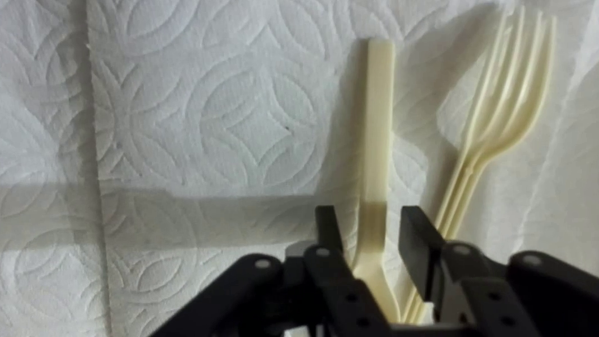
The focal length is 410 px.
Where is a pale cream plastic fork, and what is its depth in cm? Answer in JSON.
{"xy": [517, 69], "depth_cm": 16.1}
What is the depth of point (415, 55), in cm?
16.0
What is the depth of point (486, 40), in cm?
16.0
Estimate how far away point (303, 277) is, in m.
0.123
